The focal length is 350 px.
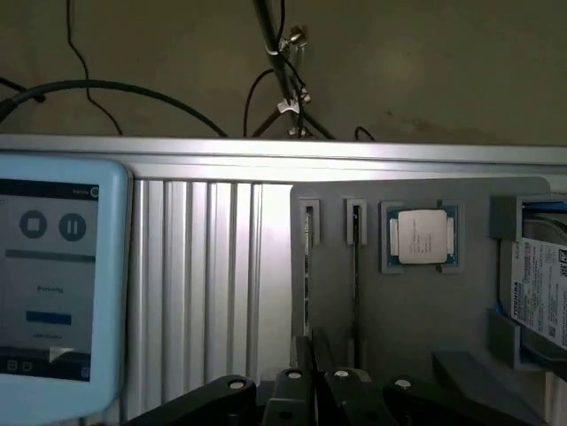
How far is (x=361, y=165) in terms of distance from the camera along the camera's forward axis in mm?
306

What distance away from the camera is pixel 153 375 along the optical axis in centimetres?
32.0

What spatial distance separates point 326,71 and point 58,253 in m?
1.042

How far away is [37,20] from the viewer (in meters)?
1.205

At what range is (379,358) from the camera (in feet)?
0.979

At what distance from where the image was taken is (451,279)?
0.290m

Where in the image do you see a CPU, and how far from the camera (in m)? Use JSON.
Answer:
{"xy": [422, 238], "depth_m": 0.277}

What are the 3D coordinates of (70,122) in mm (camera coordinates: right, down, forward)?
(-739, -327, 1200)

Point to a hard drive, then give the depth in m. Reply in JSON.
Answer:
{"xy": [542, 293], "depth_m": 0.229}

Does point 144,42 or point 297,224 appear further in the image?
point 144,42

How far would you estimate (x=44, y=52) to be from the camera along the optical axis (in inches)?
47.39

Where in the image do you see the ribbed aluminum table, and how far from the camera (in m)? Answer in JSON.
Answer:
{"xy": [212, 266], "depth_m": 0.314}

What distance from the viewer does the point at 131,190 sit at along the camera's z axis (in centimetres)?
30.0

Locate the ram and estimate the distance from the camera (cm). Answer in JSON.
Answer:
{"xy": [306, 289], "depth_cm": 29.9}

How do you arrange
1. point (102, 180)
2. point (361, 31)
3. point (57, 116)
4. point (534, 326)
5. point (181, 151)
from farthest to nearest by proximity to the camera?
point (57, 116), point (361, 31), point (181, 151), point (102, 180), point (534, 326)

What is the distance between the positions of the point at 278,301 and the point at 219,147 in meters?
0.146

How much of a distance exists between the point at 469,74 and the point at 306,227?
43.68 inches

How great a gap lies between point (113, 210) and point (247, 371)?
18.2 cm

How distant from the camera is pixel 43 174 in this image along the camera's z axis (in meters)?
0.289

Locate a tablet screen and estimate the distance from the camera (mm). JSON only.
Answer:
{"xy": [54, 275], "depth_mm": 293}

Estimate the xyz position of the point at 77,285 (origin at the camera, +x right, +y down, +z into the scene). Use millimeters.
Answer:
(-173, 57, 291)

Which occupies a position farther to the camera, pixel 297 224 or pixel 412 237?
pixel 297 224

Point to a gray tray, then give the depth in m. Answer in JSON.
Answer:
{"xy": [407, 328], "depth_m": 0.295}
